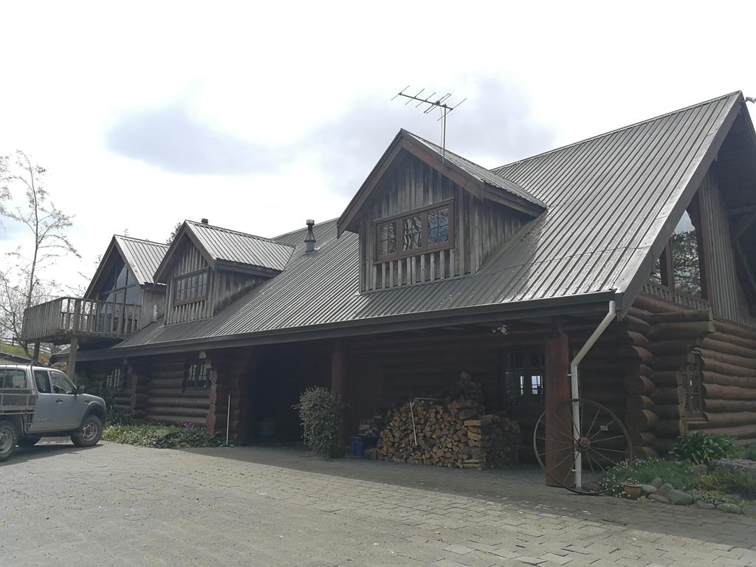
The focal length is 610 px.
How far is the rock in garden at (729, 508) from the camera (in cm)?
794.1
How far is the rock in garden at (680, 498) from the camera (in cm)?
836.7
